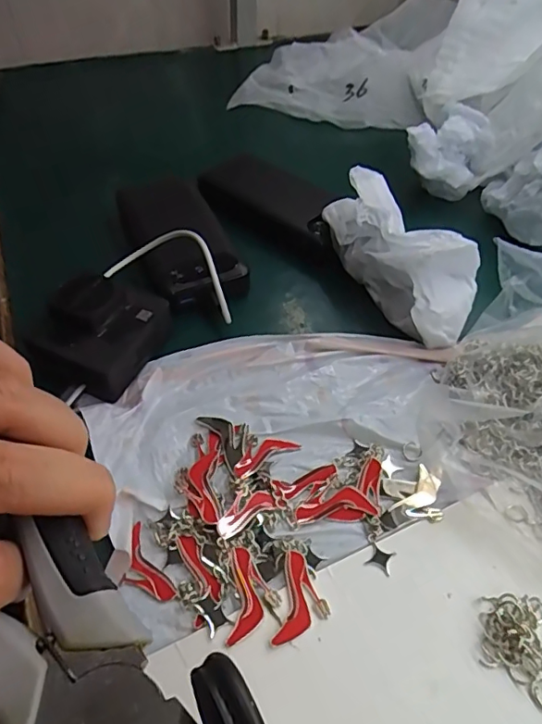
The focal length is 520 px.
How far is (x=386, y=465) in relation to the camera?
0.321m

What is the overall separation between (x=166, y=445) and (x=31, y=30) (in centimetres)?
79.7

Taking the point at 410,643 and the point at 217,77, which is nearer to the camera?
the point at 410,643

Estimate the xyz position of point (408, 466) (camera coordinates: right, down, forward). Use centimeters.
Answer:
(8.6, 6.5, 32.5)

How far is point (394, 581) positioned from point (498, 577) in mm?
56

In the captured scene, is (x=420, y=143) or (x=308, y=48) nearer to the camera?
(x=420, y=143)

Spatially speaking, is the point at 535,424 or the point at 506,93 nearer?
the point at 535,424

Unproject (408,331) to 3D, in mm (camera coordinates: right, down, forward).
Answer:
(103, -23, 392)

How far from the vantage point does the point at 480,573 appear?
28.0 centimetres

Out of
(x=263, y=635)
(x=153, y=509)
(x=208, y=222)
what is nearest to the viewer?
(x=263, y=635)

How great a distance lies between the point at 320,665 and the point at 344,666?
12 millimetres

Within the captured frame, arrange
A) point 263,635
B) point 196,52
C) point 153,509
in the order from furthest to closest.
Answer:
point 196,52 → point 153,509 → point 263,635

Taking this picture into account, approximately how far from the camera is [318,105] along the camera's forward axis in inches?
23.98

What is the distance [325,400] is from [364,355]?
0.049m

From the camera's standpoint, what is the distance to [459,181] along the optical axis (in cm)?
49.0

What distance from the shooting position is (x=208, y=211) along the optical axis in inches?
19.92

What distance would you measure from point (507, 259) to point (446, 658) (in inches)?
10.72

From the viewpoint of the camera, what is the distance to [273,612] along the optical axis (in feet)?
0.871

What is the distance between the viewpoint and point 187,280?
1.302ft

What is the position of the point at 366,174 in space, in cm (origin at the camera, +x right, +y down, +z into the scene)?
(7.4, -14.4, 40.1)

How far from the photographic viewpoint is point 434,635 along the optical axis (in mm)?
262

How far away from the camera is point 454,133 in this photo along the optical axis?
0.476 meters

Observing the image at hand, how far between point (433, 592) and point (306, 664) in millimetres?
77
